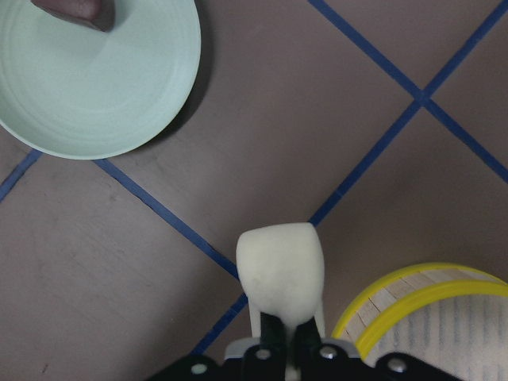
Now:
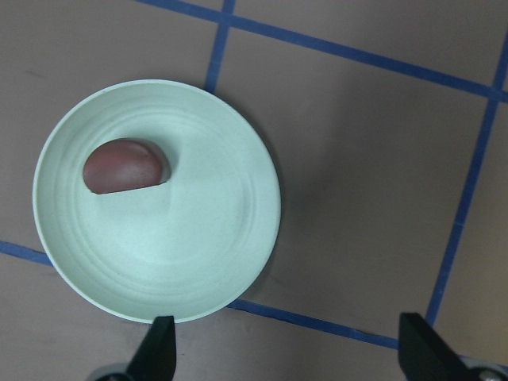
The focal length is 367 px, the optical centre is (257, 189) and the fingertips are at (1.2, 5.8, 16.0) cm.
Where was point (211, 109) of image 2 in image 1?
out of view
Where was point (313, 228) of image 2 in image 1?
[212, 136]
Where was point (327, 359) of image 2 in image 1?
[171, 258]
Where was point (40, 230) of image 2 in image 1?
out of view
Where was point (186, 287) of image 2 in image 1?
[76, 134]
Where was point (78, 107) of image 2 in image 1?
out of view
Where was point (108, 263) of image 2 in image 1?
[19, 81]
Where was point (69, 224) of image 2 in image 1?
[1, 29]
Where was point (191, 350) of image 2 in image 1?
[54, 194]
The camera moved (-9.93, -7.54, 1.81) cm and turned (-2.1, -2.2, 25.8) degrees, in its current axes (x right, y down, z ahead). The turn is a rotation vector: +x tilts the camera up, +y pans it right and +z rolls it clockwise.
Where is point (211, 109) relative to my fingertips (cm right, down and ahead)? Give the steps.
In image 1: out of view, so can't triangulate
Depth by eye ~ 30.0 cm
Right of the camera = (x - centre x) * depth / focal length = (211 - 257) * 30.0 / 367 = -3.8 cm
Down from the camera = (y - centre y) * depth / focal length = (109 - 189) * 30.0 / 367 = -6.5 cm
Offset = (right, down, depth) - fingertips = (-3.8, -6.5, 30.0) - (1.2, 5.8, 16.0) = (-5.0, -12.3, 14.0) cm
Between the fingers? no
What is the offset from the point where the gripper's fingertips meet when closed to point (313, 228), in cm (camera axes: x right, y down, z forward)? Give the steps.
In image 1: (212, 136)
Lens distortion: small
With the camera's turn undone = (212, 136) rotated by (2.1, 2.2, -25.8) degrees = (204, 145)
Parallax in x = 204 - 313 = -109 px
Pixels from centre = 204 - 257 = -53 px
Depth = (focal length * move right - pixels from centre * move ahead) / parallax = (367 * (-9.93) - (-53) * 1.81) / (-109) = (-3644.31 - (-95.93)) / (-109) = -3548.38 / (-109) = 32.6 cm
Right of the camera = (x - centre x) * depth / focal length = (313 - 257) * 32.6 / 367 = 5.0 cm
Down from the camera = (y - centre y) * depth / focal length = (228 - 189) * 32.6 / 367 = 3.5 cm
Offset = (right, down, depth) - fingertips = (5.0, 3.5, 32.6) - (1.2, 5.8, 16.0) = (3.8, -2.3, 16.6) cm
Between the fingers? no
